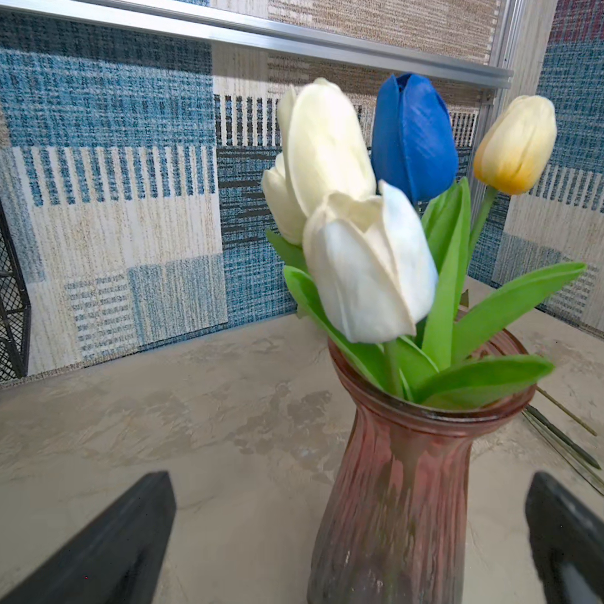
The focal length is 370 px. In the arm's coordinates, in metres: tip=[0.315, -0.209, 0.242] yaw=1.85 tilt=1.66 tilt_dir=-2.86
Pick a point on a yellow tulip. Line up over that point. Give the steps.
Yellow tulip: at (512, 153)
Where the gripper would land: below the image
Gap right in the image ≈ 0.072 m
Gap up in the image ≈ 0.114 m
Image right, in the arm's axes = (cos(yaw), sin(yaw)) = (cos(1.85), sin(1.85)) = (-0.276, 0.961)
Image up, in the arm's axes = (-sin(yaw), cos(yaw)) = (-0.961, -0.276)
Move = gap right × image right + gap up × image up = 0.072 × (-0.276, 0.961) + 0.114 × (-0.961, -0.276) = (-0.129, 0.038) m
Target = tip + move = (0.315, -0.209) + (-0.129, 0.038) = (0.186, -0.171) m
Distance to move = √((-0.129)² + 0.038²) = 0.134 m
Lined up before the move (within 0.02 m)? 0.134 ≥ 0.02, so no
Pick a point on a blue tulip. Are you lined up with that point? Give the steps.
Blue tulip: at (413, 148)
Where the gripper would land: below the image
Gap right in the image ≈ 0.017 m
Gap up in the image ≈ 0.066 m
Image right, in the arm's axes = (cos(yaw), sin(yaw)) = (cos(1.85), sin(1.85)) = (-0.276, 0.961)
Image up, in the arm's axes = (-sin(yaw), cos(yaw)) = (-0.961, -0.276)
Move = gap right × image right + gap up × image up = 0.017 × (-0.276, 0.961) + 0.066 × (-0.961, -0.276) = (-0.068, -0.002) m
Target = tip + move = (0.315, -0.209) + (-0.068, -0.002) = (0.247, -0.211) m
Distance to move = √((-0.068)² + (-0.002)²) = 0.068 m
Lined up (within 0.02 m)? 0.068 ≥ 0.02, so no
